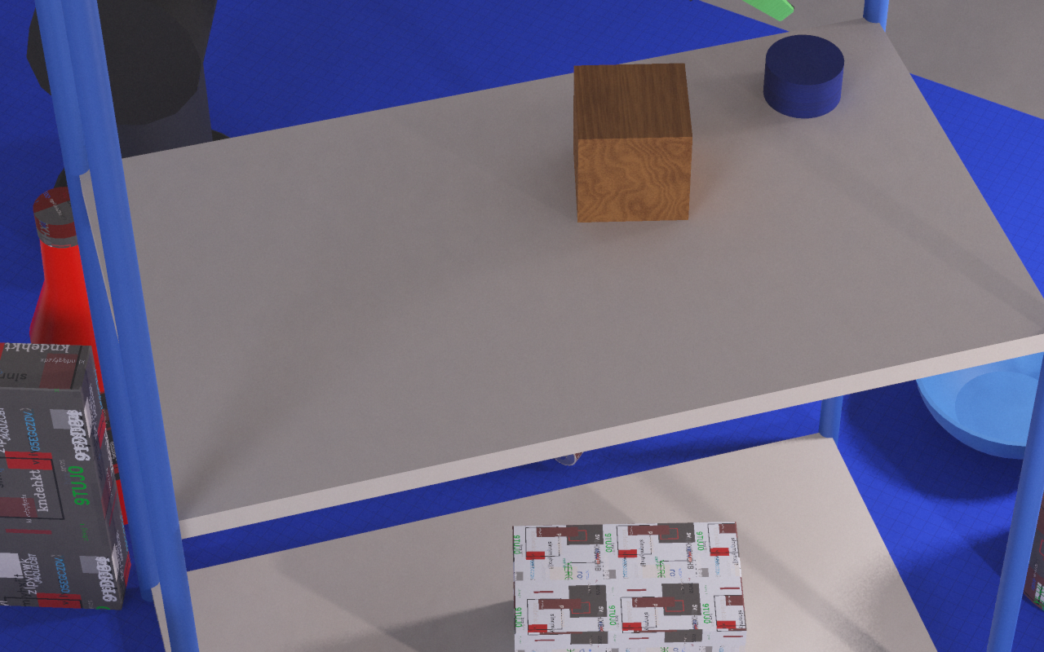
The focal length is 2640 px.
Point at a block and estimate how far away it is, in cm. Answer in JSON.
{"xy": [631, 143], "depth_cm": 121.6}
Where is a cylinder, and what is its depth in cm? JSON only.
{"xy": [803, 76], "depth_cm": 129.2}
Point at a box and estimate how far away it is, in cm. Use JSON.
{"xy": [628, 588], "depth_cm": 142.0}
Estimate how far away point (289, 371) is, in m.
1.185
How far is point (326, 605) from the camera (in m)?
1.497
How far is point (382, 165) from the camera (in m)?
1.281
